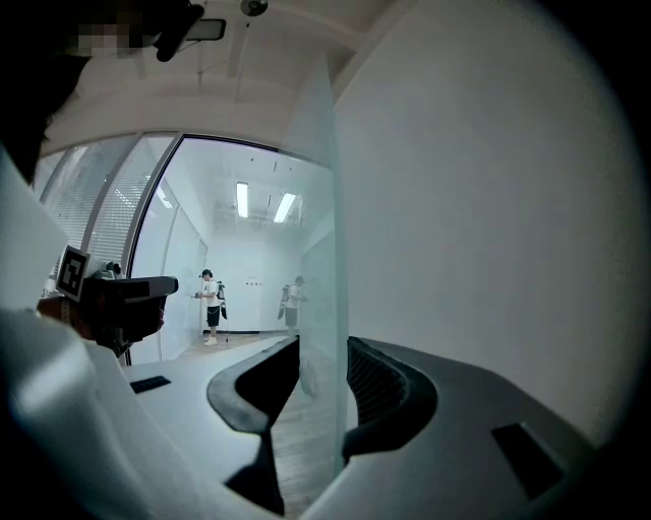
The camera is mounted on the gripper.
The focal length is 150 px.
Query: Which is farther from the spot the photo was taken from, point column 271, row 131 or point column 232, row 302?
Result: point column 232, row 302
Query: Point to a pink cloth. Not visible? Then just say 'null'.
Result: null
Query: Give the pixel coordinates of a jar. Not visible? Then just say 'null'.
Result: null
